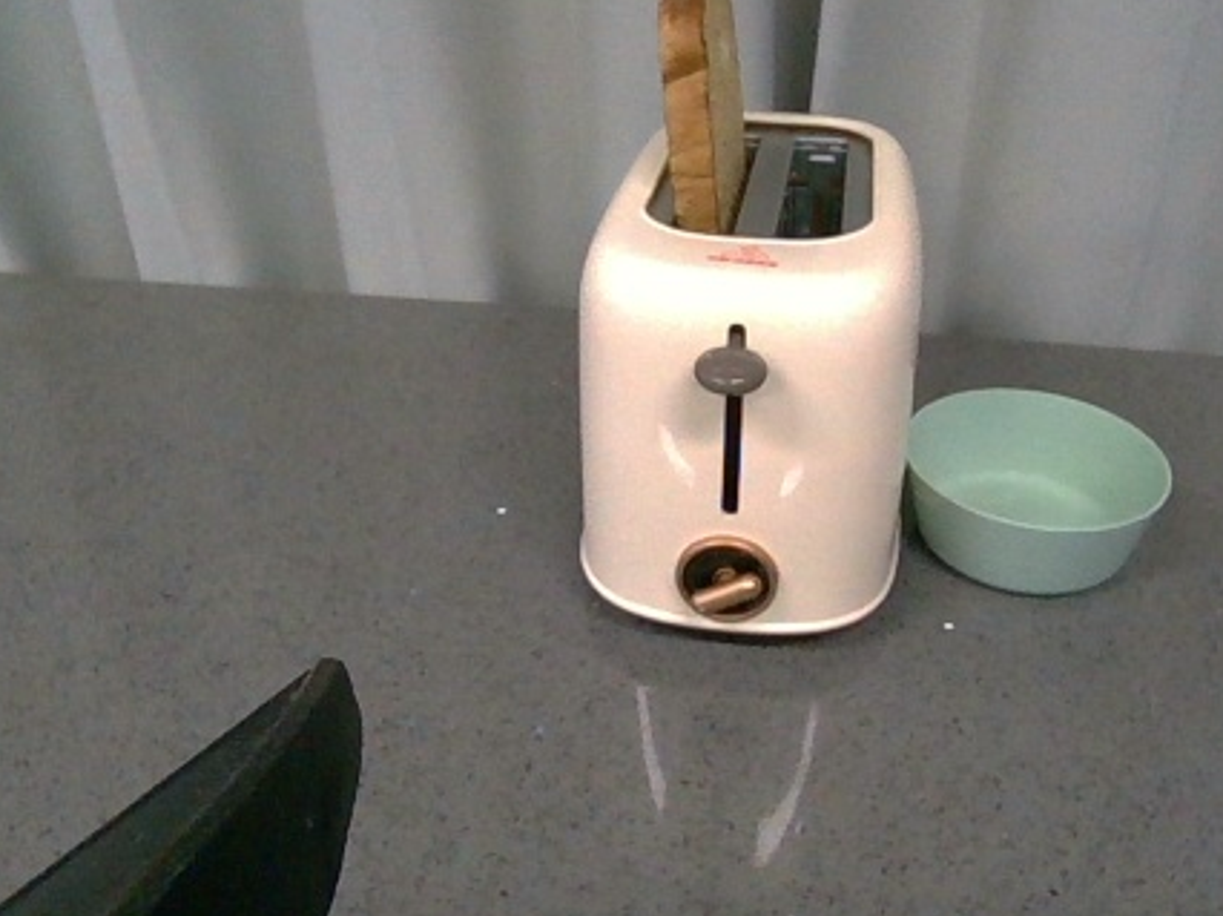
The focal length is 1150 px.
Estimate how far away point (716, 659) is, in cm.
46.9
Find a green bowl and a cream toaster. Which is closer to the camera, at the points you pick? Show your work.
Green bowl: pixel (1037, 492), depth ≈ 57.2 cm
Cream toaster: pixel (750, 351), depth ≈ 37.7 cm
Comparison: 37.7 < 57.2
Closer to the camera: cream toaster
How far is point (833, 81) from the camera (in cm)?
63.3
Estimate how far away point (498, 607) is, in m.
0.49
